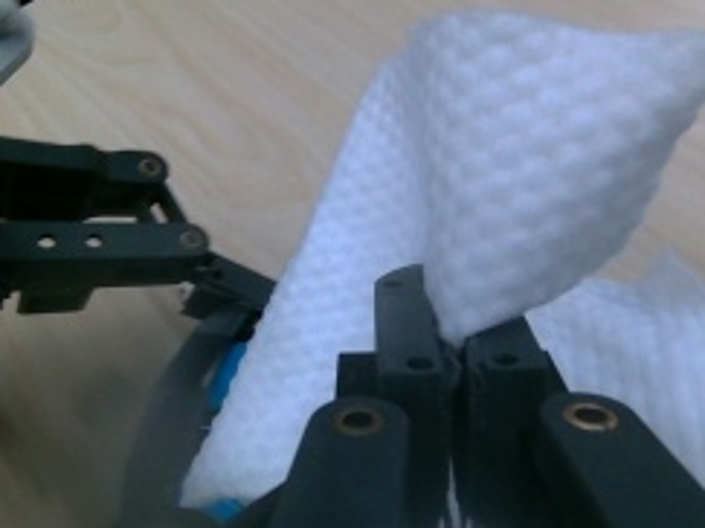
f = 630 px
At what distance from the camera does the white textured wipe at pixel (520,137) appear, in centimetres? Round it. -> approx. 8 centimetres
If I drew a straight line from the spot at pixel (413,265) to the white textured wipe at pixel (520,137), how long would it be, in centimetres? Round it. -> approx. 3 centimetres
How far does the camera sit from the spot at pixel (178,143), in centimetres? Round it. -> approx. 26 centimetres
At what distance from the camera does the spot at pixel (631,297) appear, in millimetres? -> approx. 172 millimetres
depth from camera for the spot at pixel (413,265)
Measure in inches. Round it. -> approx. 4 inches
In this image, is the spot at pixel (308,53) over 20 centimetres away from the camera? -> yes
